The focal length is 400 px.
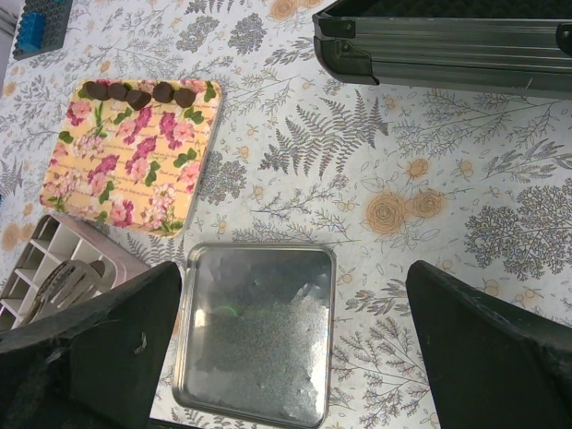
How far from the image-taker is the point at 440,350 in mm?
113

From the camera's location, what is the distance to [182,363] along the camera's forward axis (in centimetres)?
46.8

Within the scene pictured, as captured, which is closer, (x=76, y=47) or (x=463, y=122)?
(x=463, y=122)

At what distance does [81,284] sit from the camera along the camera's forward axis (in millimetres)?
500

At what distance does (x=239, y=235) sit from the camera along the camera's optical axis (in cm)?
47.6

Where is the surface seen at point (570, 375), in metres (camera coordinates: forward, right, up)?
(0.059, 0.043, -0.024)

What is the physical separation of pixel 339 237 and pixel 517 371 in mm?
350

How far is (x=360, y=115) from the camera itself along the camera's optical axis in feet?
1.462

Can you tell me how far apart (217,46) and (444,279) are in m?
0.533

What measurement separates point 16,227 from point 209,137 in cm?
39.3

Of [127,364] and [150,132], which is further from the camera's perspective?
[150,132]

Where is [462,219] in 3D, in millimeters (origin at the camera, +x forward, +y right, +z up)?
(376, 169, -4)

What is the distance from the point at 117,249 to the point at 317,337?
295 millimetres

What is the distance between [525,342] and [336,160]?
383 millimetres

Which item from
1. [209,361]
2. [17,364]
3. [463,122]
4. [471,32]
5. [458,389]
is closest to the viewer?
[17,364]

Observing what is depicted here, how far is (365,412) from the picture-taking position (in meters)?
0.372

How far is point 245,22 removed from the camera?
1.808 feet

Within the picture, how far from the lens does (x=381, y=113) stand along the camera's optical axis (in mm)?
435

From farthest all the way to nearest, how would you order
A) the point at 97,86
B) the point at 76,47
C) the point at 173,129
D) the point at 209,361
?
the point at 76,47, the point at 97,86, the point at 173,129, the point at 209,361

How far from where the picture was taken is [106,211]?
0.574 m

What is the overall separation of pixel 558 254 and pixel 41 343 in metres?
0.385

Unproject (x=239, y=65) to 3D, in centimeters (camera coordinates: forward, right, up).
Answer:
(53.7, -6.2, 19.8)

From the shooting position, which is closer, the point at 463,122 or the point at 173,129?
the point at 463,122
